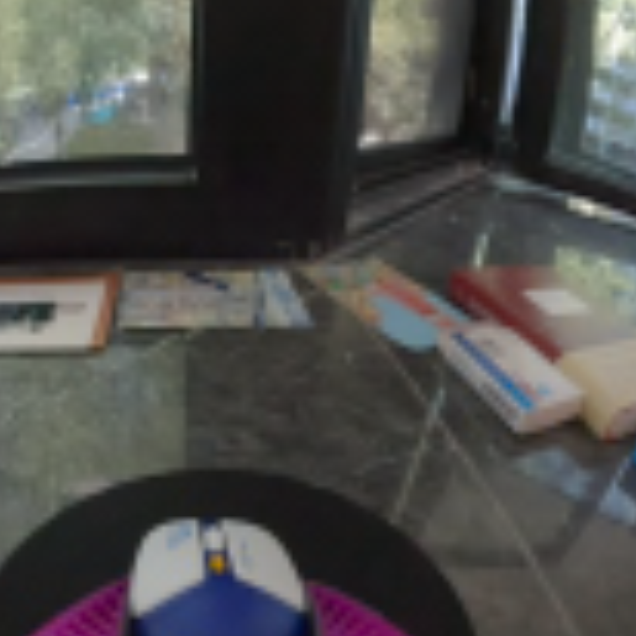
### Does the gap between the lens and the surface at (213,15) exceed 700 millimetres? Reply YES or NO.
NO.

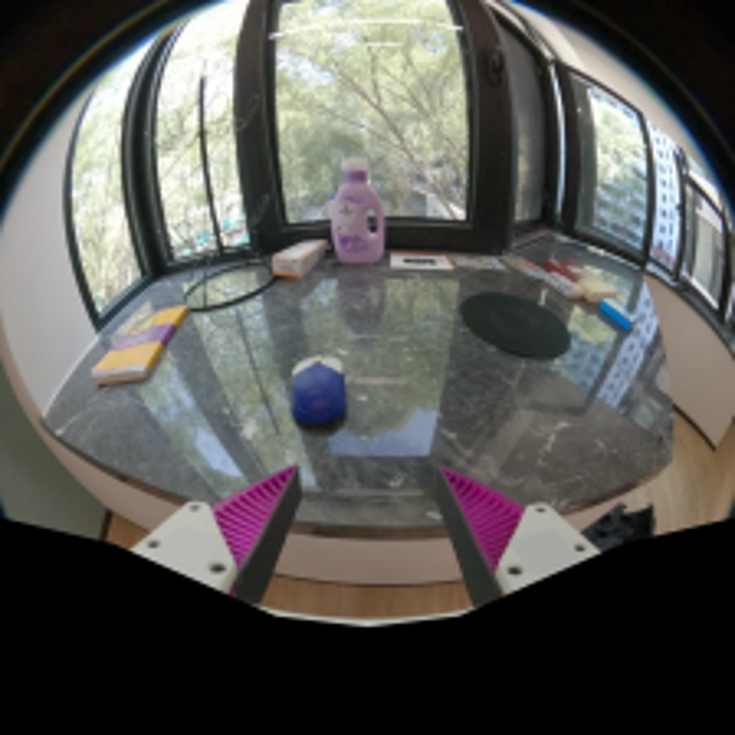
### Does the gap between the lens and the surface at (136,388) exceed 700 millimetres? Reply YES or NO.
NO.

